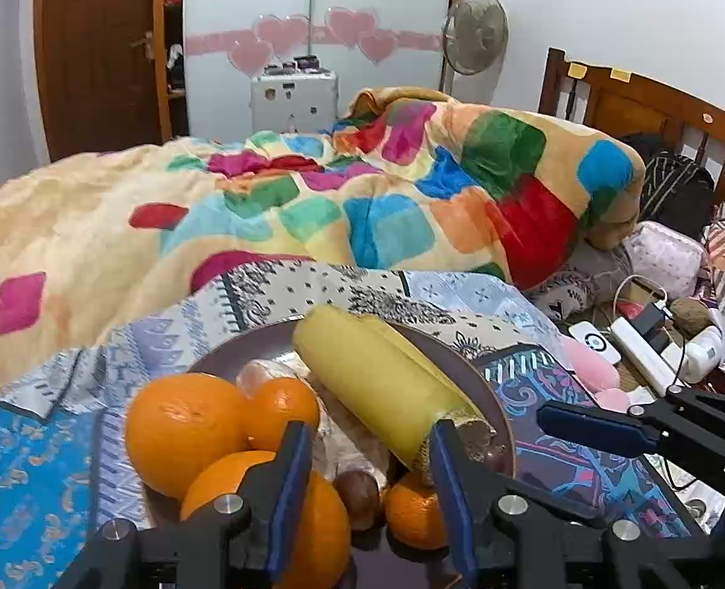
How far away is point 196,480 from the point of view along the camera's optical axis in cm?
11.5

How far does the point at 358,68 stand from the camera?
5.847 feet

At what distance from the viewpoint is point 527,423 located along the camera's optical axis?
210 millimetres

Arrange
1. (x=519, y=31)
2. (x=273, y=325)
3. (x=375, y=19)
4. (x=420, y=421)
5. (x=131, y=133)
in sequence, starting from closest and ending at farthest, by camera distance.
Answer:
(x=420, y=421), (x=273, y=325), (x=519, y=31), (x=375, y=19), (x=131, y=133)

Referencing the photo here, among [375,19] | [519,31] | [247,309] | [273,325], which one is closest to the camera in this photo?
[273,325]

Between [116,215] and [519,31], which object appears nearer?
[116,215]

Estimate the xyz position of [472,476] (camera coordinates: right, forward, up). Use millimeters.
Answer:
(27, 86, -45)

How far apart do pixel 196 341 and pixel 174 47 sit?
72.68 inches

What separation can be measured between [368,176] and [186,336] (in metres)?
0.382

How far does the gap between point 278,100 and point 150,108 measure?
1.173 m

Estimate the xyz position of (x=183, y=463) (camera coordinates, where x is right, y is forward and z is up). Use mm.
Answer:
(-72, 131, -65)

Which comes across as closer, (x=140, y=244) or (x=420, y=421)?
(x=420, y=421)

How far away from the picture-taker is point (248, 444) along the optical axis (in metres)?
0.147

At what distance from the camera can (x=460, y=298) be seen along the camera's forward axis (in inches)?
18.47

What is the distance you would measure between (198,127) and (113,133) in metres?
0.853

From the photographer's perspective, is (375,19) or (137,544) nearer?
(137,544)

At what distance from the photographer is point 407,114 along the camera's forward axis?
791 mm

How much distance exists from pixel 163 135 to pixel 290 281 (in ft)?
5.706

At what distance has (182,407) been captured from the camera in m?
0.144

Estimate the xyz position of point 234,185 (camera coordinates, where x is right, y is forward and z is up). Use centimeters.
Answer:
(-22.8, 64.7, 19.7)

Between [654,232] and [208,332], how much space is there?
2.931 ft

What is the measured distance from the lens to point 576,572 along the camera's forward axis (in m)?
0.058

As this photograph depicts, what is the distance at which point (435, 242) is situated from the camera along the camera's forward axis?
1.633 ft
